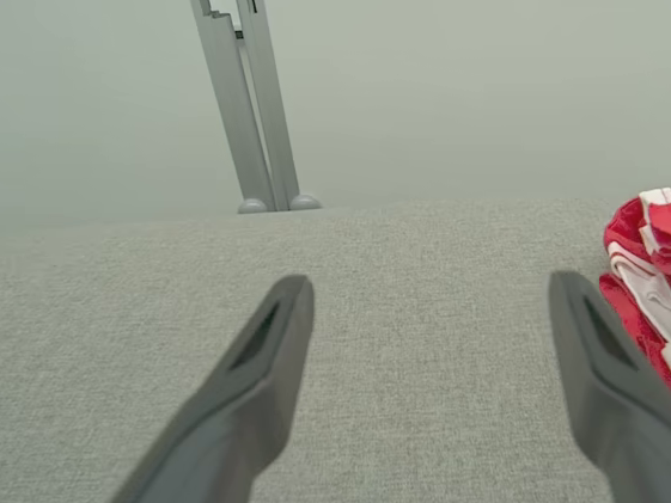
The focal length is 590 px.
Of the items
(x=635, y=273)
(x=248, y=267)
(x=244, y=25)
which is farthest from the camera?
(x=244, y=25)

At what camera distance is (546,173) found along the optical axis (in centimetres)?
72.5

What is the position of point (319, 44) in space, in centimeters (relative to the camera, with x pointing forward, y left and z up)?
(67.4, 1.7, 23.6)

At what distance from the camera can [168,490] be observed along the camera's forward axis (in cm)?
6.9

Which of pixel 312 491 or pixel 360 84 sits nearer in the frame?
pixel 312 491

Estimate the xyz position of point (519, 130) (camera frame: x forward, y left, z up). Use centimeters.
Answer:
(69.7, -22.6, 14.8)

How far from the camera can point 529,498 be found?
0.216 meters

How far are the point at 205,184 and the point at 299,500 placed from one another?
1.986 feet

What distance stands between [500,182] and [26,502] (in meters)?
0.617

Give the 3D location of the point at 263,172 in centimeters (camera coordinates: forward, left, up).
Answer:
(77.0, 9.0, 10.1)

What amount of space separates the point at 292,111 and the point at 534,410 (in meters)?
0.547

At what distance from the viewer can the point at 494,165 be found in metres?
0.726

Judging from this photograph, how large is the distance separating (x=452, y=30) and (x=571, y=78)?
15.1cm

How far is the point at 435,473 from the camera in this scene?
232mm

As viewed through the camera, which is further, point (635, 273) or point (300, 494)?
point (635, 273)

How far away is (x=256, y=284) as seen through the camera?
1.198 feet

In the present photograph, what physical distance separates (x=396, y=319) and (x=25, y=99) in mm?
633

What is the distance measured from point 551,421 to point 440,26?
516 mm

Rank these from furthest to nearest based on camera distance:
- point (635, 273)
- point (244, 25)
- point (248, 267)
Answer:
point (244, 25)
point (248, 267)
point (635, 273)

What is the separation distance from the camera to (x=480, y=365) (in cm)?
27.8

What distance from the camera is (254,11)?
2.178ft

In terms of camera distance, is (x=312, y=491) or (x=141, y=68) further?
(x=141, y=68)

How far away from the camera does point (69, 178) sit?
80.1 centimetres
